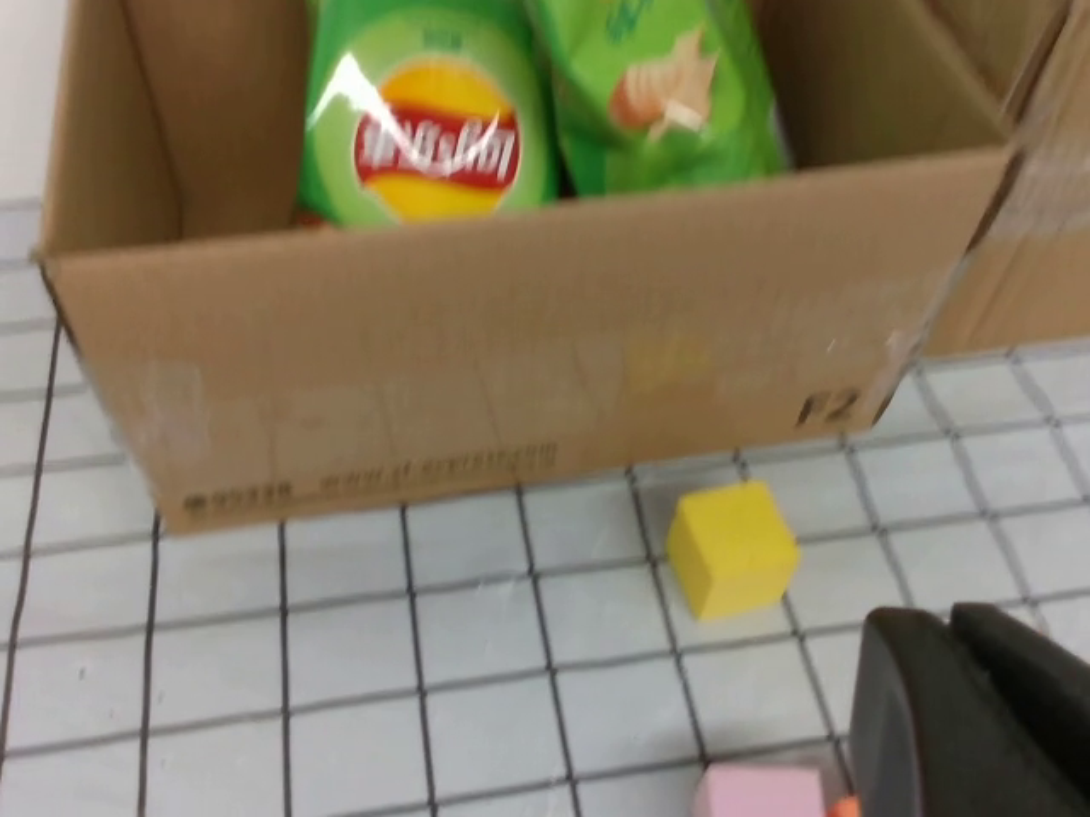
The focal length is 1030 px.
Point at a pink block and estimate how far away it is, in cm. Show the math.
Pixel: (733, 790)
Edges: (699, 790), (821, 790)
Apparent span = 821 − 699 = 122 px
Actual span ≈ 4.0 cm
Distance = focal length × actual span ÷ apparent span = 1030 × 4.0 ÷ 122 = 33.8 cm
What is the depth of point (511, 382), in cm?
38.0
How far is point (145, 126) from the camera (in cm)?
47.1
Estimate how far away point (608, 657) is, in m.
0.402
